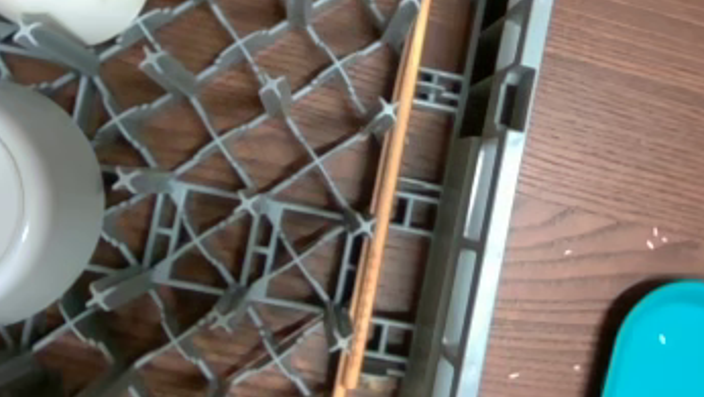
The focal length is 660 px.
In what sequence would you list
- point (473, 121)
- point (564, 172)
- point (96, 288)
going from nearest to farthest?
point (96, 288) → point (473, 121) → point (564, 172)

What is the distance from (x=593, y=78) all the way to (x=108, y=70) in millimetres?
282

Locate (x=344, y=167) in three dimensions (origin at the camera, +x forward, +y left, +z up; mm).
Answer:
(376, 3, 18)

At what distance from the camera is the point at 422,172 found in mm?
376

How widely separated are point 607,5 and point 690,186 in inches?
4.89

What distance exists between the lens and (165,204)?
0.36m

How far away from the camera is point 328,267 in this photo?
37.2cm

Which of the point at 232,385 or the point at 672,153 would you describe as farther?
the point at 672,153

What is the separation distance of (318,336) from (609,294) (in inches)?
6.96

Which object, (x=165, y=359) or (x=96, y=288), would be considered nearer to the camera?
(x=96, y=288)

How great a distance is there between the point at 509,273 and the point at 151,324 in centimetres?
20.5

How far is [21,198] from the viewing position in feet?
0.92

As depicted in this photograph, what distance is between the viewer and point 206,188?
0.36 metres

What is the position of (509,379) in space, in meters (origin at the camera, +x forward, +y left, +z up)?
(0.391, -0.094, -0.107)

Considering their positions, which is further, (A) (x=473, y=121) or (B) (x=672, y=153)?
(B) (x=672, y=153)

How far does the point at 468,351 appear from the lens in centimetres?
28.7

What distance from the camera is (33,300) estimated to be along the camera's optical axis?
1.007 feet

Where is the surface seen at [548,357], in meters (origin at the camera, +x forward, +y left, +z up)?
(0.393, -0.118, -0.095)

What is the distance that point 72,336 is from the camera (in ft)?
1.19

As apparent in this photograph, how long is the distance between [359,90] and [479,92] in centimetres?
7.1

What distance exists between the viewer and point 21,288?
0.29 meters

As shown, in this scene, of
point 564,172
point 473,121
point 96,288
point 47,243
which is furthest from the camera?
point 564,172

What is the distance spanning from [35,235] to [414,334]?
7.84 inches
